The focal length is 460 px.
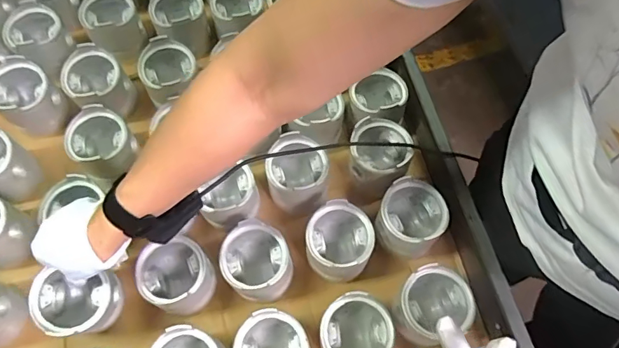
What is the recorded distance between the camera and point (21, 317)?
0.580 m

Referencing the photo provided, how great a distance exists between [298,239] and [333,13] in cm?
41.2

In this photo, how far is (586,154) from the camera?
13.63 inches

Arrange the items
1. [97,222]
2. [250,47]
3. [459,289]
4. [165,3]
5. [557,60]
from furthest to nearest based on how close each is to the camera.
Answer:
[165,3]
[459,289]
[97,222]
[557,60]
[250,47]

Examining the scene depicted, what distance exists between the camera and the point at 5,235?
593 millimetres

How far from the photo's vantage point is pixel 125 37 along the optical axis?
2.355ft

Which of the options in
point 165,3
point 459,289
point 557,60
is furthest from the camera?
point 165,3

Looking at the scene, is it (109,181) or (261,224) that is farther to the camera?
(109,181)

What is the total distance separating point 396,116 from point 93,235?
42.1cm

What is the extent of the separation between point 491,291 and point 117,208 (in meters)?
0.472

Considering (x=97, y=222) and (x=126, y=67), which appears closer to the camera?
(x=97, y=222)

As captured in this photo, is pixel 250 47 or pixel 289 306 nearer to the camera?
pixel 250 47

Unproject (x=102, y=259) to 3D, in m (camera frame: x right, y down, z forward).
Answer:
(-0.207, 0.085, 0.457)

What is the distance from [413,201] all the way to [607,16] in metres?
0.422

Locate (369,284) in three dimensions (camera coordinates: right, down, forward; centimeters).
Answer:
(8.1, 15.0, 62.1)

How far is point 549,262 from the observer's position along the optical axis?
1.498ft

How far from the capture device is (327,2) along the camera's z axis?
1.001 feet

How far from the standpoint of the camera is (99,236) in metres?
0.447

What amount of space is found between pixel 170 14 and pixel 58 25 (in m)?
0.167

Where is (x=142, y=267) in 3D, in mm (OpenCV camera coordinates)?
(-205, 115, 564)

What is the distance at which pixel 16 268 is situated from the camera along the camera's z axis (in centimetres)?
62.7

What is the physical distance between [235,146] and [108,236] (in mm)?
168

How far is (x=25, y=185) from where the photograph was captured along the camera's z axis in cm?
66.1
